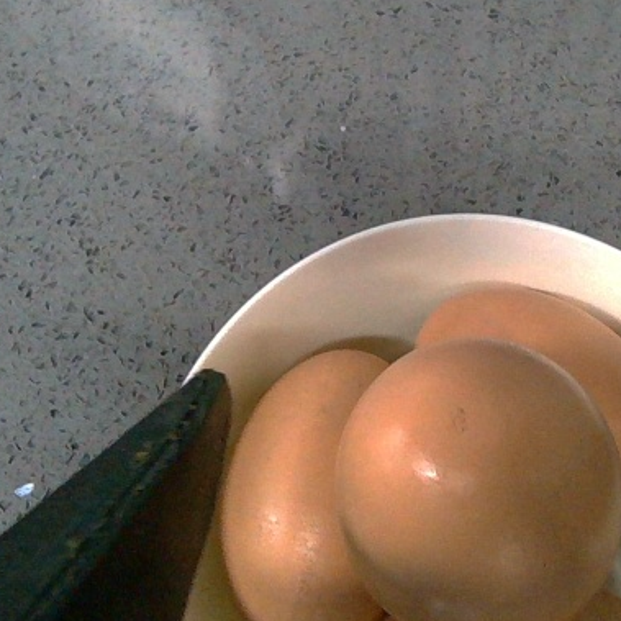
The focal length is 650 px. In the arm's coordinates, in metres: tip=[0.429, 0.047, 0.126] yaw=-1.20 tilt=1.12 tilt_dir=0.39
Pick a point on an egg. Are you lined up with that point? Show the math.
Egg: pixel (480, 495)
Spot straight below the gripper: (451, 388)
Offset right in the image ≈ 0.003 m
Offset up in the image ≈ -0.019 m
Image right, in the arm's axes = (cos(yaw), sin(yaw)) = (cos(-1.20), sin(-1.20)) = (0.362, -0.932)
Image up, in the arm's axes = (-sin(yaw), cos(yaw)) = (0.932, 0.362)
Move = offset right × image right + offset up × image up = 0.003 × (0.362, -0.932) + (-0.019) × (0.932, 0.362) = (-0.017, -0.010) m
New position = tip + move = (0.429, 0.047) + (-0.017, -0.010) = (0.412, 0.037) m
Length of the move = √((-0.017)² + (-0.010)²) = 0.01972 m
Lined up (within 0.02 m)? 0.01972 < 0.02, so yes
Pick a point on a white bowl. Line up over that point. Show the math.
White bowl: pixel (367, 290)
Spot straight below the gripper: (451, 388)
Offset right in the image ≈ -0.015 m
Offset up in the image ≈ 0.030 m
Image right, in the arm's axes = (cos(yaw), sin(yaw)) = (cos(-1.20), sin(-1.20)) = (0.362, -0.932)
Image up, in the arm's axes = (-sin(yaw), cos(yaw)) = (0.932, 0.362)
Move = offset right × image right + offset up × image up = -0.015 × (0.362, -0.932) + 0.030 × (0.932, 0.362) = (0.023, 0.025) m
New position = tip + move = (0.429, 0.047) + (0.023, 0.025) = (0.452, 0.072) m
Length of the move = √(0.023² + 0.025²) = 0.034 m
Already lined up (within 0.02 m)? 0.034 ≥ 0.02, so no
